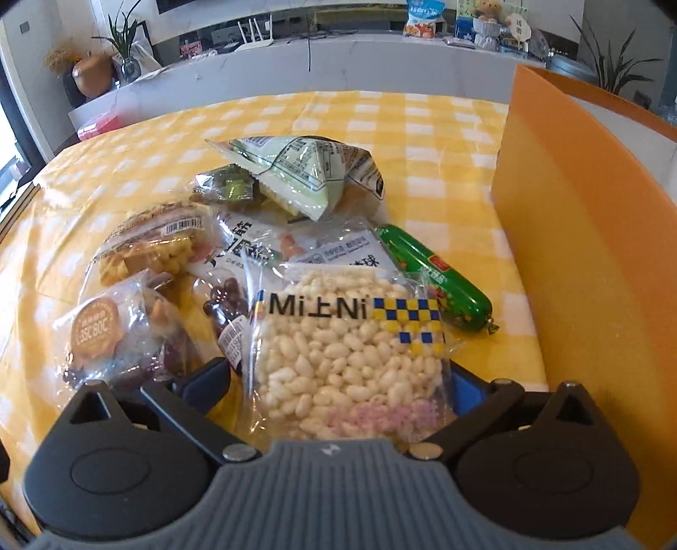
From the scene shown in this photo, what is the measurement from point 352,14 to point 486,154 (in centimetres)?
167.5

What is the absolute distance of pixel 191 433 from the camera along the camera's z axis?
0.063m

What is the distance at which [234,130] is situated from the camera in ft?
1.152

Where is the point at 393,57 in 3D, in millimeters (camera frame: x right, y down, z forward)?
(279, -1084, 1238)

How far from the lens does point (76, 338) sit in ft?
0.374

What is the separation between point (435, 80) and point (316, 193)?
5.092ft

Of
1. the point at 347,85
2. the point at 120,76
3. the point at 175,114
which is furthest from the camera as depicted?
the point at 120,76

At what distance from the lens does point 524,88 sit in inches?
5.91

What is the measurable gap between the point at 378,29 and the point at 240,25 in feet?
2.680

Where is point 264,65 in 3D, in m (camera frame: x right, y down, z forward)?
(-0.378, -1.152, 1.377)

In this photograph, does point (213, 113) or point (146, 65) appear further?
point (146, 65)

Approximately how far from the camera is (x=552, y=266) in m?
0.145

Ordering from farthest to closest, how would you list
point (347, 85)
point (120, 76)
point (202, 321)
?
point (120, 76), point (347, 85), point (202, 321)

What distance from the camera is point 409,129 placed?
1.033 ft

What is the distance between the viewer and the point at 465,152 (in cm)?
28.3

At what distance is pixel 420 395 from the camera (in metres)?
0.098

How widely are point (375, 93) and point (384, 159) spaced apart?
0.187 meters

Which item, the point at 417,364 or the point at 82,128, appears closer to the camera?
the point at 417,364

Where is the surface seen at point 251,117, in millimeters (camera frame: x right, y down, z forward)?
(-110, -218, 372)

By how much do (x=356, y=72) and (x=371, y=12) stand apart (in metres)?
0.434

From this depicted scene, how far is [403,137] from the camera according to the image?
0.304 metres

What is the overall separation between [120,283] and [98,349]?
0.040 metres

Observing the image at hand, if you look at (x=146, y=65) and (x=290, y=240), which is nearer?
(x=290, y=240)
